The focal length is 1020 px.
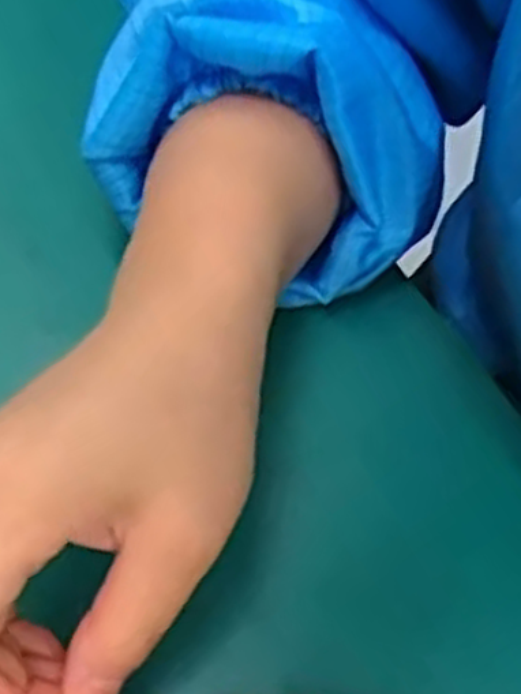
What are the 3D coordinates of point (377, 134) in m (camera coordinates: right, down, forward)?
(0.037, -0.069, 0.338)

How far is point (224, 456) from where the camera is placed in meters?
0.272

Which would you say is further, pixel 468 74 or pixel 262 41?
pixel 468 74

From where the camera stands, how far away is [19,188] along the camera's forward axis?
492mm

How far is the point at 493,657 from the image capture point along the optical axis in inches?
14.06

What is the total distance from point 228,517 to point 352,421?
129 millimetres

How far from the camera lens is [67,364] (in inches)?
11.30

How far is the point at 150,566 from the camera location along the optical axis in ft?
0.858

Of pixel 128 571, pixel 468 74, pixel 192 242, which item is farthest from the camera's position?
pixel 468 74

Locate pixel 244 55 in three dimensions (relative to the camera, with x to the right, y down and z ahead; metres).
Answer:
(-0.005, -0.091, 0.324)

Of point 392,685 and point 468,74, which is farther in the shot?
point 468,74

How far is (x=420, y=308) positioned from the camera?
1.318 ft

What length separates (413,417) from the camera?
394 mm

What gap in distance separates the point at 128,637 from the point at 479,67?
0.250 m

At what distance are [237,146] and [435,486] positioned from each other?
14.8 centimetres

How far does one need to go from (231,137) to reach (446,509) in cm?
15.9

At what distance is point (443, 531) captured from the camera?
0.382 metres

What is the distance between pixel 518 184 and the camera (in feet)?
1.088

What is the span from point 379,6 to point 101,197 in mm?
219

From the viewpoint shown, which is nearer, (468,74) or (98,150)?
(98,150)

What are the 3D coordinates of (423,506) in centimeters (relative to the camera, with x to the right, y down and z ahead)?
(6.1, 6.1, 38.5)

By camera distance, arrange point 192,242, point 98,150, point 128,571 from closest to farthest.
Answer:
point 128,571 < point 192,242 < point 98,150
